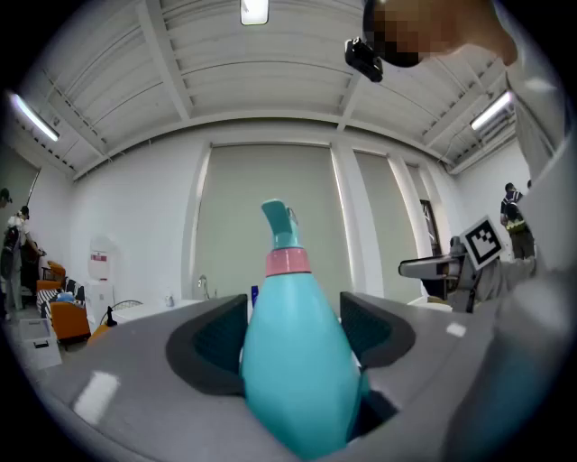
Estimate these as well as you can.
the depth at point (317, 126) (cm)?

Roughly 143.3 centimetres.

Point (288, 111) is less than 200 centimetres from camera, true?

Yep

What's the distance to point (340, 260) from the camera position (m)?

The camera is 1.227 metres from point (340, 260).

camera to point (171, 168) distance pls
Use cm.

Close to 112.6 centimetres.

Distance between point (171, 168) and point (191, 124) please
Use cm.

Close to 59.4 centimetres.

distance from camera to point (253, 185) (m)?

That's 1.338 metres.

